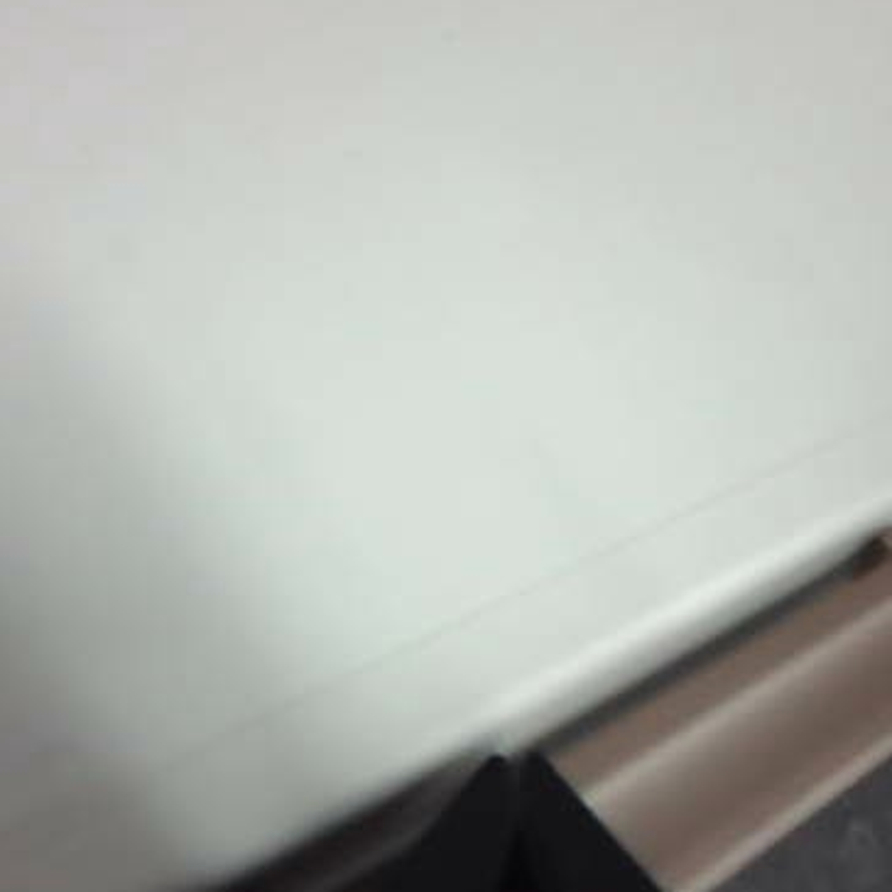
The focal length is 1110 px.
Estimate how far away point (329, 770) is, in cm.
11.7
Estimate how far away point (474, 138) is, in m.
0.185
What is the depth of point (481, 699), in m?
0.125
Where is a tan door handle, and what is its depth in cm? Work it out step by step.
Position in the image: (721, 755)
Endpoints: (753, 635), (857, 774)
Span in pixels = √((857 − 753)² + (774 − 635)²) = 174 px
Real span ≈ 2.3 cm
Distance = focal length × real span ÷ span in pixels = 1110 × 2.3 ÷ 174 = 14.7 cm
